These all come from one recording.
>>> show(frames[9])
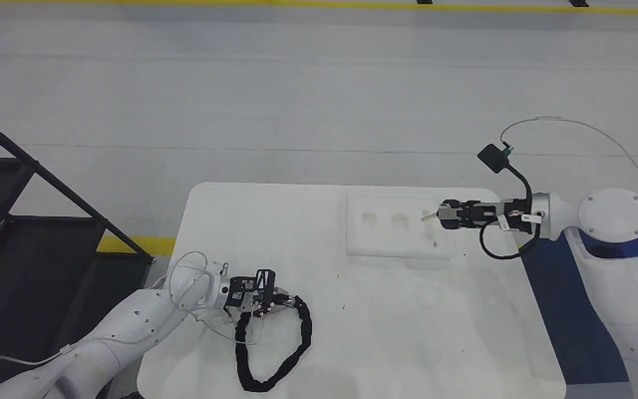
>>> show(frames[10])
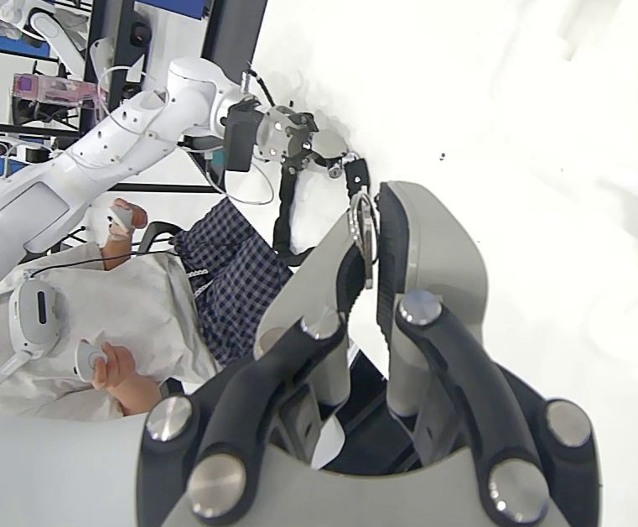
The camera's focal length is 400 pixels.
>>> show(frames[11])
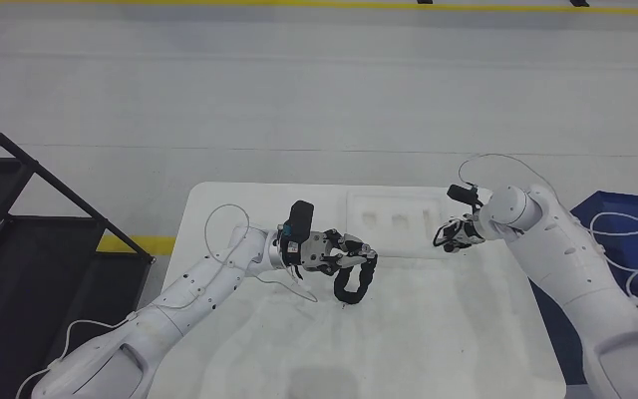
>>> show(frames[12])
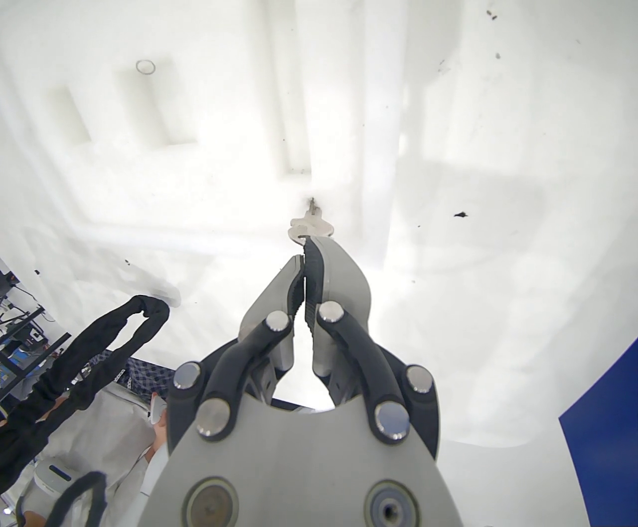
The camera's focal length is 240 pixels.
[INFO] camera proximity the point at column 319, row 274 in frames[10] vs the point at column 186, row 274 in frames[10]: the point at column 319, row 274 in frames[10]
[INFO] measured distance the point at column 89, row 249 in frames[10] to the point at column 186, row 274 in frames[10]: 24 centimeters
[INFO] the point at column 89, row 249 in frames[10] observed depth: 108 centimeters
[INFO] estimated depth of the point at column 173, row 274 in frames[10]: 110 centimeters
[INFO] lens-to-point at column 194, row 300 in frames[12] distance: 31 centimeters
